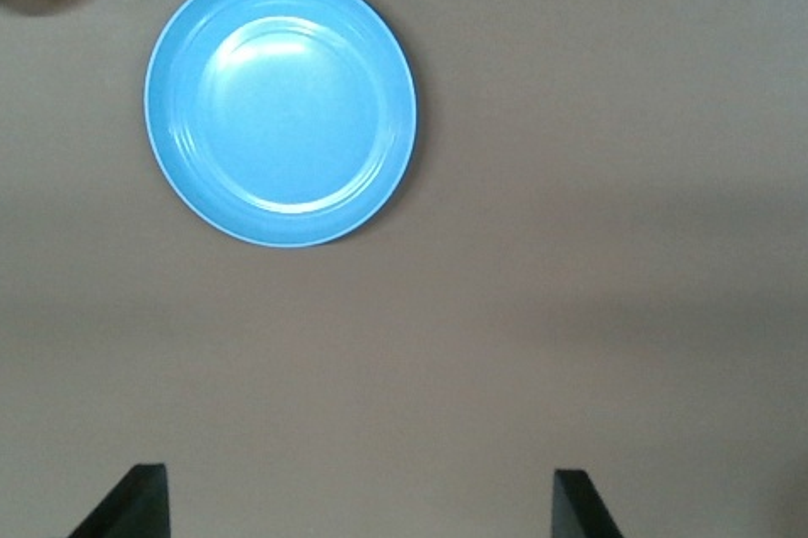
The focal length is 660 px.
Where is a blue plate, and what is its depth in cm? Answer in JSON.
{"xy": [283, 100], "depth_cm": 49.1}
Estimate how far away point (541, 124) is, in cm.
48.6
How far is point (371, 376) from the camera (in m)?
0.546
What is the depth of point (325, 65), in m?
0.483
